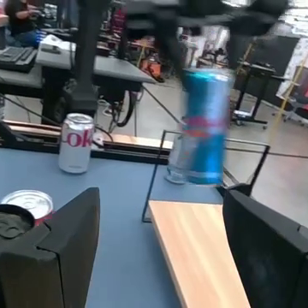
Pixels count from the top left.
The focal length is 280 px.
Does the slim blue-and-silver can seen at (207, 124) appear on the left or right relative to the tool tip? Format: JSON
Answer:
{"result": "right"}
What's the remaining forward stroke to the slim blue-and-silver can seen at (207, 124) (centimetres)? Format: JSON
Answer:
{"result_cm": 21.7}
